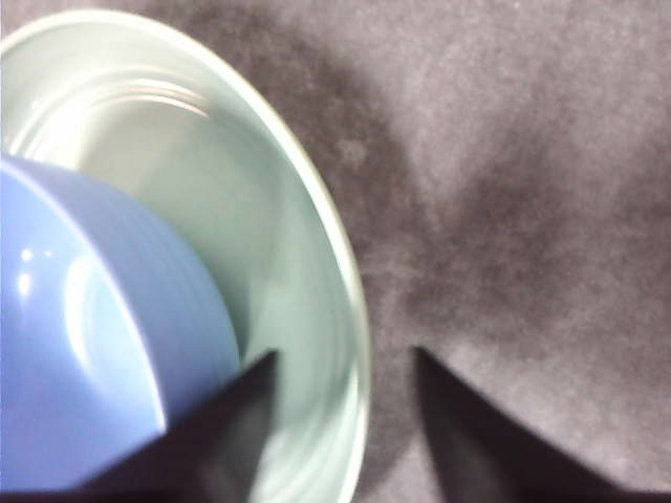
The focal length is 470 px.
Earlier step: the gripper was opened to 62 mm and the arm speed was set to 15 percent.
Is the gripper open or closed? The gripper is open.
I need to know which is nearer the camera, the plate seen at (283, 241) or the bowl seen at (83, 315). I'd say the plate.
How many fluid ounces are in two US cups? 16 fluid ounces
I'm trying to tell which is farther from the camera, point (202, 422) or point (547, 252). Probably point (547, 252).
Determine the distance from point (113, 418) to the plate seen at (283, 241). Approximately 8.4 cm.
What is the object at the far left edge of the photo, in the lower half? A shiny blue bowl or cup
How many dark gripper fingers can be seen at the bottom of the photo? There are two gripper fingers in view.
how far behind point (330, 230), depth-wise, is point (113, 418)? 3.4 cm, approximately.
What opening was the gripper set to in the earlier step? 62 mm
